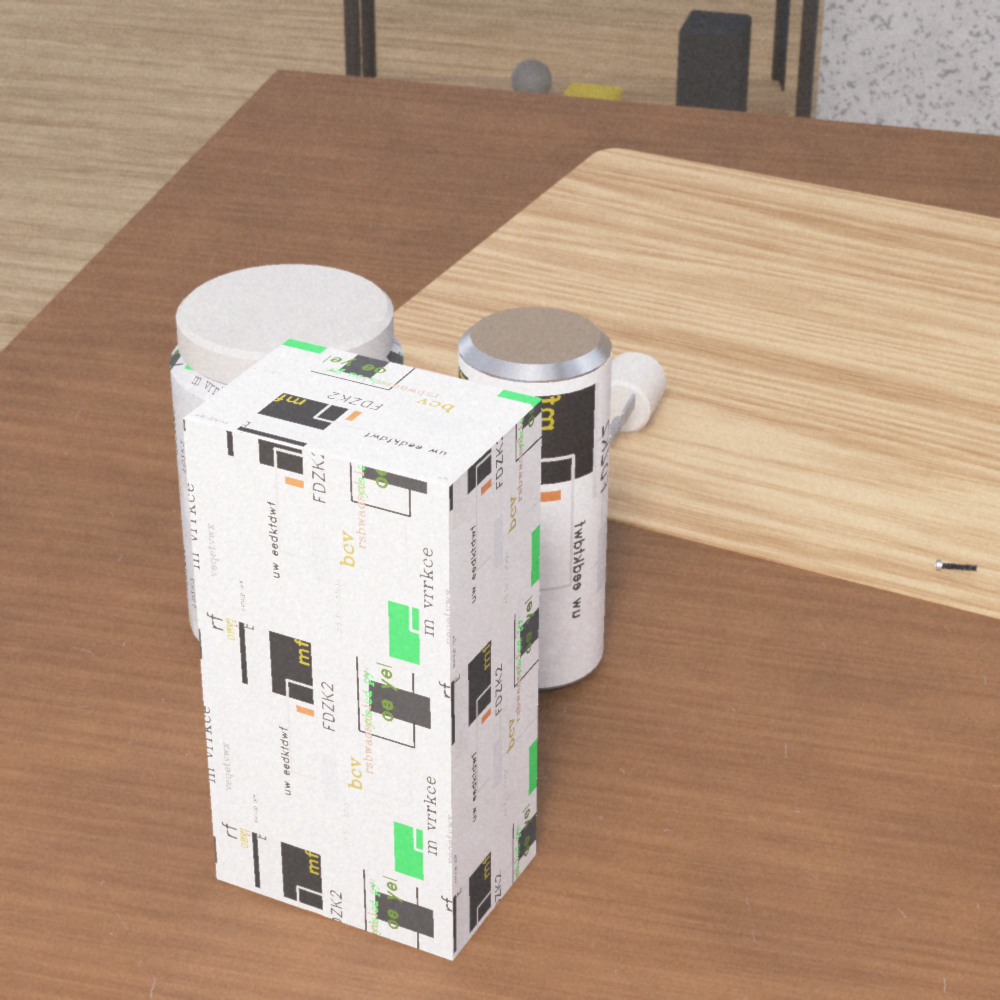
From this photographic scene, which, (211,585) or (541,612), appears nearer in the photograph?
(211,585)

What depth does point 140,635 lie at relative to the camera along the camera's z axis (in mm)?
886

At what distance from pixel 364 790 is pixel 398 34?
2.935 meters

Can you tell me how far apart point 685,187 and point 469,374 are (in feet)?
1.624

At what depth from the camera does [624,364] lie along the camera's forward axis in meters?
1.025

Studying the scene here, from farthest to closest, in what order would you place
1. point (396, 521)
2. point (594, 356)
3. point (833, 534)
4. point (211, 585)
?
point (833, 534) → point (594, 356) → point (211, 585) → point (396, 521)

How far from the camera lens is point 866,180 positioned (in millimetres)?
1275

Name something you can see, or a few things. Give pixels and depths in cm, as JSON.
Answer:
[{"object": "plug", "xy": [634, 391], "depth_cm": 101.0}, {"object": "bolt", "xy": [954, 566], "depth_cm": 92.3}]

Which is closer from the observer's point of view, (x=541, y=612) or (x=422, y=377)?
(x=422, y=377)

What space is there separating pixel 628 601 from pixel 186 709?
17.8 centimetres

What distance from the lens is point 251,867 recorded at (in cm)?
75.1

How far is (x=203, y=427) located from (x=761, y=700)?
0.269 meters

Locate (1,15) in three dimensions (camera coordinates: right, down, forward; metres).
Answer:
(-0.767, -0.746, 3.606)

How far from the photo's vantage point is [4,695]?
0.851m

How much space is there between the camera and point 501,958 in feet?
2.392

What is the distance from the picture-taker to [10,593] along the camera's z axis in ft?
2.989

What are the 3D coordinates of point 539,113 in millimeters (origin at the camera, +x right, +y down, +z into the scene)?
(23, -225, 1361)

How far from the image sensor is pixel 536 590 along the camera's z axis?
718 millimetres
